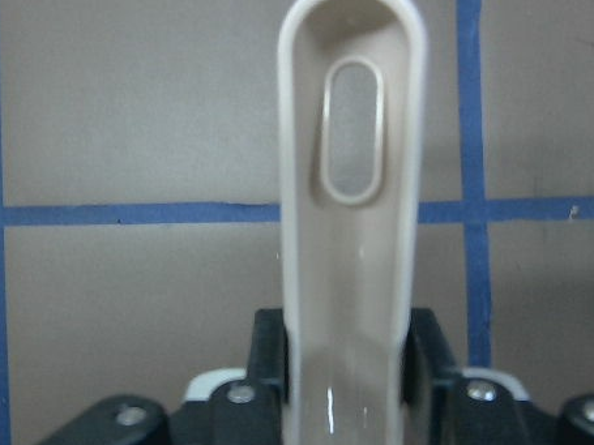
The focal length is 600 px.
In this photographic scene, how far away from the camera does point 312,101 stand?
14.9 cm

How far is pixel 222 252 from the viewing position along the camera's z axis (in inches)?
11.36

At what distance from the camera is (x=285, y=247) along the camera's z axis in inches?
5.75

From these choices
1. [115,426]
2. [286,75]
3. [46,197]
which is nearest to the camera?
[115,426]

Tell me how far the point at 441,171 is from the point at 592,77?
2.97 inches

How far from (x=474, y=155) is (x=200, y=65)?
13.5cm

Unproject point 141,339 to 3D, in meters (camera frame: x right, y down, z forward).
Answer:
(-0.075, 0.057, 0.296)

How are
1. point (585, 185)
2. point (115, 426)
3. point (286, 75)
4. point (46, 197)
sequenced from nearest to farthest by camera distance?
point (115, 426)
point (286, 75)
point (585, 185)
point (46, 197)

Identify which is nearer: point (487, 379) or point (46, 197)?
point (487, 379)

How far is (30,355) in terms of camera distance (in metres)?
0.30

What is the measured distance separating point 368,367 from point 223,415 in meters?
0.07

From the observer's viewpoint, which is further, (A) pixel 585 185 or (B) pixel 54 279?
(B) pixel 54 279

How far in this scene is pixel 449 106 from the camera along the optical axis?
0.27 metres

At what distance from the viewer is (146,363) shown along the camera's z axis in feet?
0.97

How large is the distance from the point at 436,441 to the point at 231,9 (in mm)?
227

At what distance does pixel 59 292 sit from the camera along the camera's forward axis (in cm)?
30.3

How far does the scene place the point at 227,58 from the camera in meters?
0.29

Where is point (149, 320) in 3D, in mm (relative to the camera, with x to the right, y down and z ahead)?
(-72, 47, 295)

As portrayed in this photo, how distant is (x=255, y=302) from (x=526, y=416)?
189 mm

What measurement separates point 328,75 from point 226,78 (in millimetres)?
143

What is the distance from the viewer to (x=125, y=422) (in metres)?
0.10

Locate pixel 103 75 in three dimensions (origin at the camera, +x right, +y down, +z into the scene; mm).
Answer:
(-95, -73, 297)

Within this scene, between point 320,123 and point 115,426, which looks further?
point 320,123
